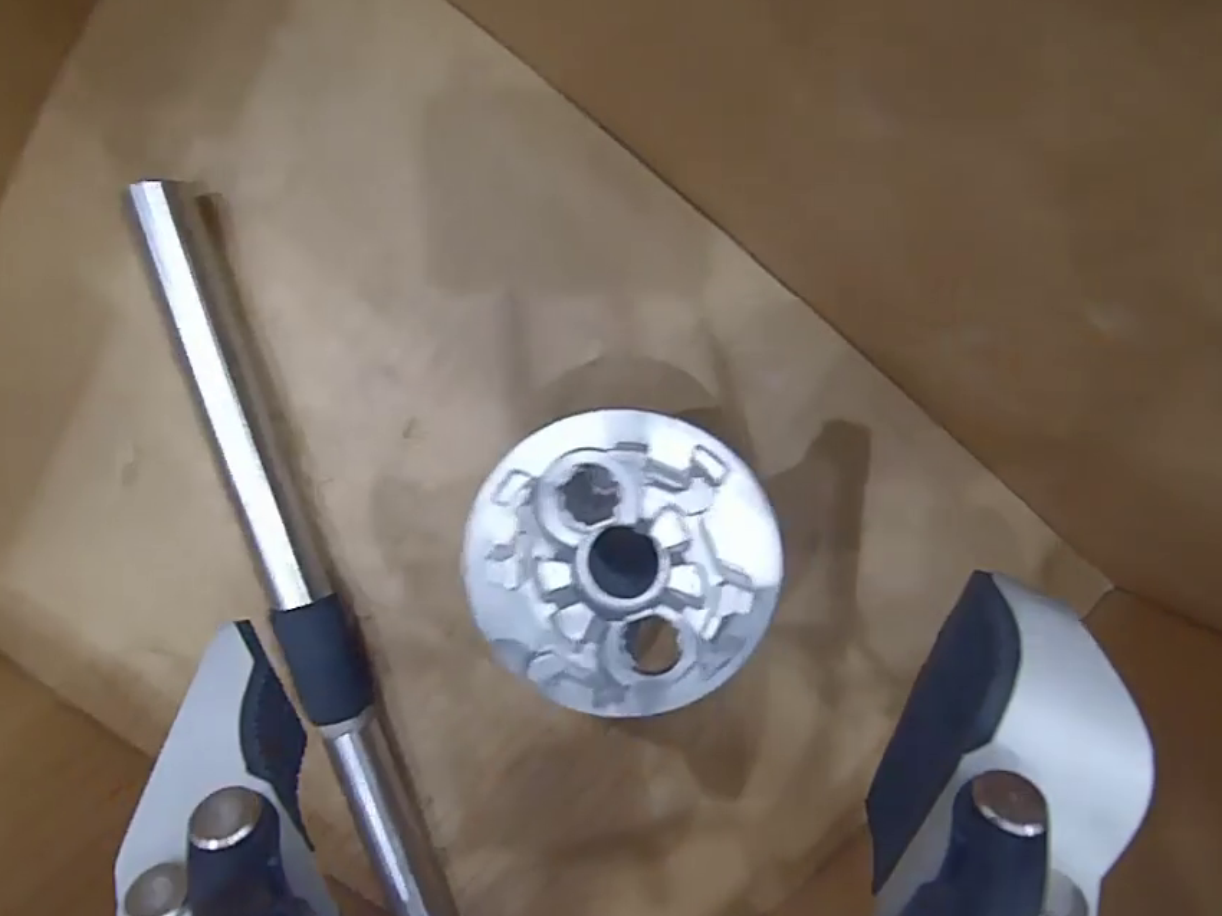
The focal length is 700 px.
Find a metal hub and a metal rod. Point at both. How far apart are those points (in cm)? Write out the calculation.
Metal hub: at (624, 544), depth ~ 14.4 cm
Metal rod: at (196, 285), depth ~ 16.0 cm
Gap across the image ~ 11.6 cm
Depth gap = 16.0 - 14.4 = 1.6 cm
Total distance = sqrt(gap across the image**2 + depth gap**2) = sqrt(11.6**2 + 1.6**2) = 11.7 cm
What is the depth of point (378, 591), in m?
0.194
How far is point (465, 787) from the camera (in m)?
0.209
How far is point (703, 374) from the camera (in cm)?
17.2
